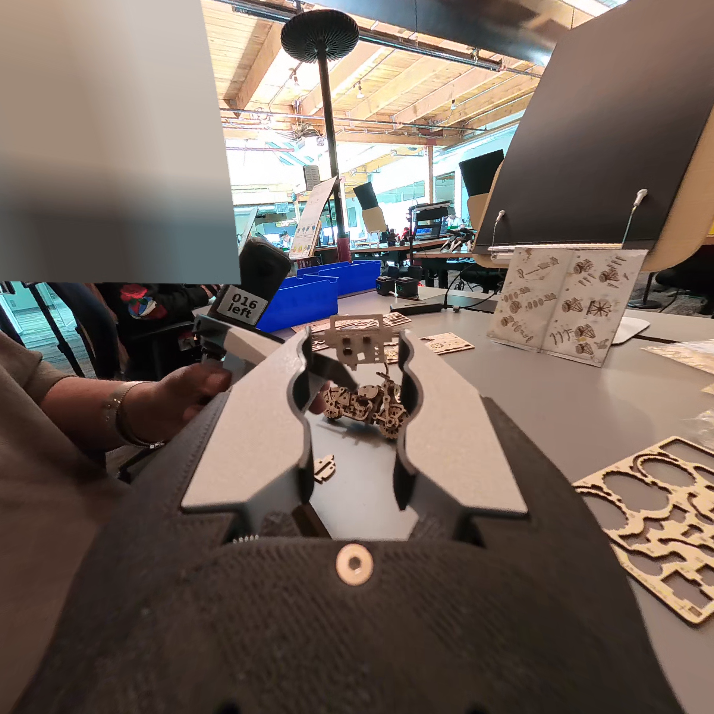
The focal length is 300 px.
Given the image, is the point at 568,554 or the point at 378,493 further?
the point at 378,493

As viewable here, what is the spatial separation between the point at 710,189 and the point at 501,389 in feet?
1.152

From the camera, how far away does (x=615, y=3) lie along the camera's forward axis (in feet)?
9.341

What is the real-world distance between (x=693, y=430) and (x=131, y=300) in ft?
4.467

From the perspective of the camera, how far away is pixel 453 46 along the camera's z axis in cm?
429.8

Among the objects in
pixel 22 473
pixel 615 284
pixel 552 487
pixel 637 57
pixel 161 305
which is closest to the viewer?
pixel 552 487

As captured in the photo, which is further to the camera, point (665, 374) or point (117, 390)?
point (665, 374)

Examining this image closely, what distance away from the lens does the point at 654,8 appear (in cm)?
46.6

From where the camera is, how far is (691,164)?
387mm

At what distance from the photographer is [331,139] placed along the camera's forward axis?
1.740 meters

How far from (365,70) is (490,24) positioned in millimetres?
2913

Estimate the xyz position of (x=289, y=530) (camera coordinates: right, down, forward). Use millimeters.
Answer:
(-13, 34, 58)

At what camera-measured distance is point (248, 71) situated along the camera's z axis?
15.157 ft

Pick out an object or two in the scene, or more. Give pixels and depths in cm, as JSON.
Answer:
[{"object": "instruction sheet", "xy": [560, 305], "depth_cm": 47.3}, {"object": "wooden motorcycle model", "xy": [367, 406], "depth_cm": 33.8}]

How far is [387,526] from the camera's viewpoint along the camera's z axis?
233 mm

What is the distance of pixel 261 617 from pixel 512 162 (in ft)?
2.517

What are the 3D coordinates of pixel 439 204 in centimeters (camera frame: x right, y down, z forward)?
(64.4, -119.8, 235.6)

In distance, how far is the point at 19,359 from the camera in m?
0.306
